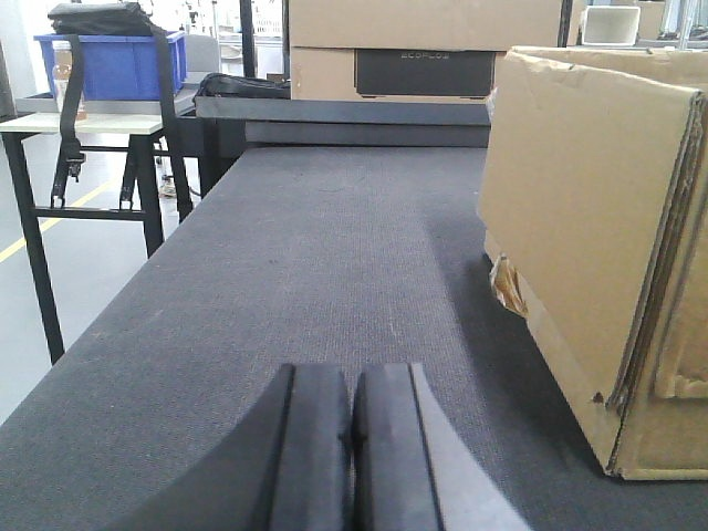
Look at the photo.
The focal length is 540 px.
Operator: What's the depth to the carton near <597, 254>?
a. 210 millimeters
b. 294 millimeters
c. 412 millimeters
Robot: b
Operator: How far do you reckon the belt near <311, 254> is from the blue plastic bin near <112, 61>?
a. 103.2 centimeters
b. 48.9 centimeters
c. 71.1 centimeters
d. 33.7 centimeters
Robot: a
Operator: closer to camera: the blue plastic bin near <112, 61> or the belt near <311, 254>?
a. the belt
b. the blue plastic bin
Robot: a
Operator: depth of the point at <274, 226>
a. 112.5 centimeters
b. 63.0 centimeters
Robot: b
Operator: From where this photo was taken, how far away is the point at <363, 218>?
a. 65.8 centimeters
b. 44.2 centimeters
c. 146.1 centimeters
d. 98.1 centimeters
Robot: a
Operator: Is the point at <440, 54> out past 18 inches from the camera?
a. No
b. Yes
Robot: b
